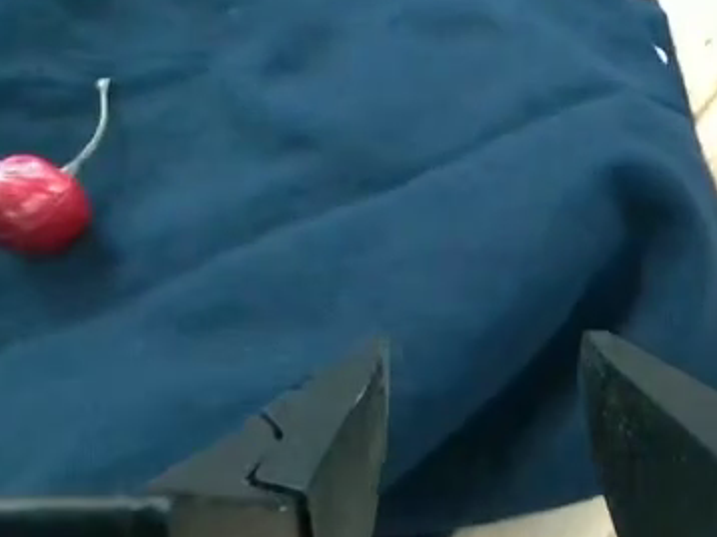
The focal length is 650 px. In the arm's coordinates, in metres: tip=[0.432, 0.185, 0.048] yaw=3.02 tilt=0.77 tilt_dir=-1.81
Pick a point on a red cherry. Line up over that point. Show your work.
Red cherry: pixel (35, 205)
Where the gripper would land: (475, 391)
Offset right in the picture ≈ -0.101 m
Offset up in the picture ≈ 0.044 m
Picture right, in the arm's axes = (cos(yaw), sin(yaw)) = (cos(3.02), sin(3.02)) = (-0.993, 0.121)
Picture up, in the arm's axes = (-sin(yaw), cos(yaw)) = (-0.121, -0.993)
Move = offset right × picture right + offset up × picture up = -0.101 × (-0.993, 0.121) + 0.044 × (-0.121, -0.993) = (0.095, -0.056) m
Goal = tip + move = (0.432, 0.185) + (0.095, -0.056) = (0.527, 0.129) m
Distance to move = √(0.095² + (-0.056)²) = 0.110 m
Already lined up (within 0.02 m)? 0.110 ≥ 0.02, so no
